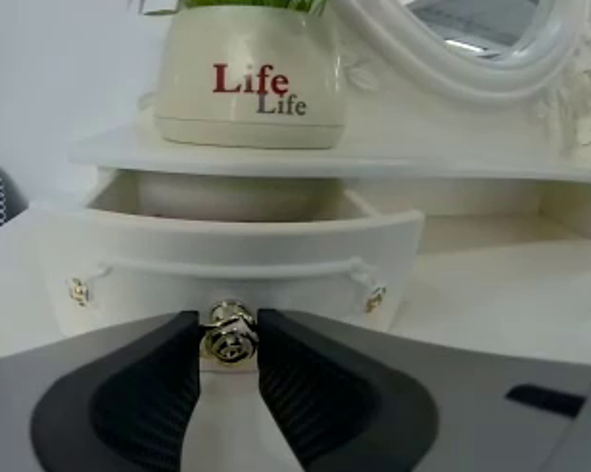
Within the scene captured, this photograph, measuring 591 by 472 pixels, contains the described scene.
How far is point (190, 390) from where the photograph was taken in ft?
0.328

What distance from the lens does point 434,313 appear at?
19.9cm

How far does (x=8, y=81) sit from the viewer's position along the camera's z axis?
19.0 centimetres

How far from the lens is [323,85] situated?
0.145 metres

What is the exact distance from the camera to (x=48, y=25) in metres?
0.177

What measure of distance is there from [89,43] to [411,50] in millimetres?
327

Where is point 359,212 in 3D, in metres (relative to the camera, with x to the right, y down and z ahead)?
(0.032, -0.011, 0.145)

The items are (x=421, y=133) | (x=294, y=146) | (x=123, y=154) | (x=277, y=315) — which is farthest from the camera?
(x=421, y=133)

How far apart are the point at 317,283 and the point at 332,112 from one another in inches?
3.76

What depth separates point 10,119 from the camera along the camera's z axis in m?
0.211

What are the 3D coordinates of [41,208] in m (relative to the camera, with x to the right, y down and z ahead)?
(-0.099, -0.007, 0.087)

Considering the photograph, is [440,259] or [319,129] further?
[440,259]

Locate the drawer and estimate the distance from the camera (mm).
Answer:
(225,246), 103 mm

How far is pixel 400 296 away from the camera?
5.66 inches

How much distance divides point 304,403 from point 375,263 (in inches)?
2.49

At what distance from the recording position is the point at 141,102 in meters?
0.231

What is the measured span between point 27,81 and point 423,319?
42.8cm

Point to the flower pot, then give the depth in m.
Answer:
(248, 96), 0.131 m

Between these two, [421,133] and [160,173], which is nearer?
[160,173]
